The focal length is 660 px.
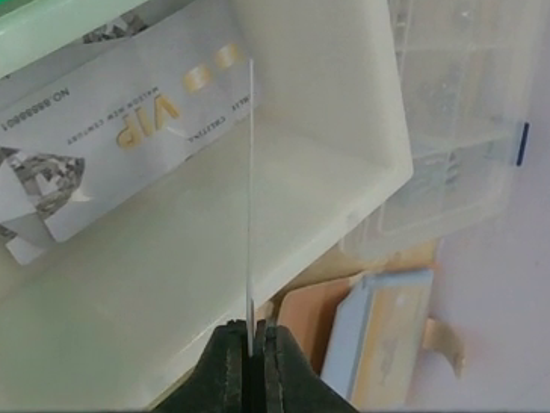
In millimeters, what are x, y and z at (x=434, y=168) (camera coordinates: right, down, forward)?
(80, -19, 333)

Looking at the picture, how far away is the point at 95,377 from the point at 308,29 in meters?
0.14

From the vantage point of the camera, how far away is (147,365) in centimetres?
20.2

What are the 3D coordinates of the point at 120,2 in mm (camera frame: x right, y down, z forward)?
(-36, -47, 150)

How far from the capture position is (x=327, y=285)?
354 millimetres

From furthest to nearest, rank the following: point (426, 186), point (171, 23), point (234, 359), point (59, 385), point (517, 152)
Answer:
point (517, 152), point (426, 186), point (171, 23), point (59, 385), point (234, 359)

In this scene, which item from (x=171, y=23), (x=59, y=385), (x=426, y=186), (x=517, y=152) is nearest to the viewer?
(x=59, y=385)

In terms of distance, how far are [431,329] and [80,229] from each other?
0.936ft

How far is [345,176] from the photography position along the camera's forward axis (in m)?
0.25

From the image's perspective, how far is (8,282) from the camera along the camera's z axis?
0.24 meters

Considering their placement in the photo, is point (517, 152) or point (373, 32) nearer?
point (373, 32)

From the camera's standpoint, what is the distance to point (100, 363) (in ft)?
0.68

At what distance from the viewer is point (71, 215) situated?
0.765 feet

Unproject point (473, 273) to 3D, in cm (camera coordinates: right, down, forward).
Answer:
(12.8, 4.3, 42.7)

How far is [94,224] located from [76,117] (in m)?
0.04

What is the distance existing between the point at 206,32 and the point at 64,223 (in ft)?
0.28

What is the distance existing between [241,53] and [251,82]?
0.49 inches

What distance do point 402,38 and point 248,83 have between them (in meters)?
0.07

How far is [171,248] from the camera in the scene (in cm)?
23.8

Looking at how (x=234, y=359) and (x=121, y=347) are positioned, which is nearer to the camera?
(x=234, y=359)

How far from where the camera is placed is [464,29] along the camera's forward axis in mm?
314

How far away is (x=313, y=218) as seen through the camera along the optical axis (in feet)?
0.77

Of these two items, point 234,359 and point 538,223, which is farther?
point 538,223
